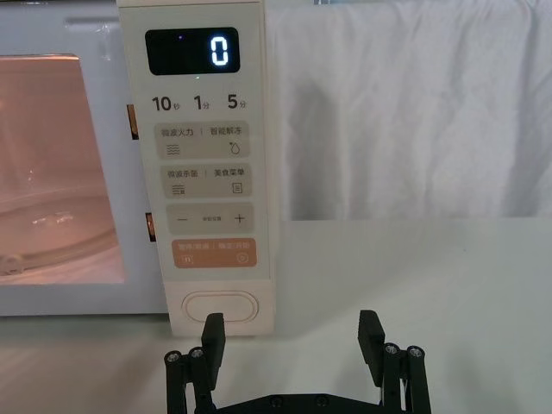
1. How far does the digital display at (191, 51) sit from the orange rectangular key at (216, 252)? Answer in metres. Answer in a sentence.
Going straight from the orange rectangular key at (216, 252) to the digital display at (191, 51) covers 0.129 metres.
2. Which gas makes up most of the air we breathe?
Nitrogen
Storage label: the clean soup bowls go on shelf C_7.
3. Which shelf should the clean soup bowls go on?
The clean soup bowls go on shelf C_7.
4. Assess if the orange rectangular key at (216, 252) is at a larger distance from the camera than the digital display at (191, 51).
yes
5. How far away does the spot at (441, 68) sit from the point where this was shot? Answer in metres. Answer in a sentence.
From the viewpoint of this photo, the spot at (441, 68) is 0.499 metres away.
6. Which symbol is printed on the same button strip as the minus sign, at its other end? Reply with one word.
Plus
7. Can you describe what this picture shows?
A white microwave with a lit interior and a control panel stands on a pale surface in front of a white cloth, with black gripper fingers at the bottom.
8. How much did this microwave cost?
Can't tell from the photo.
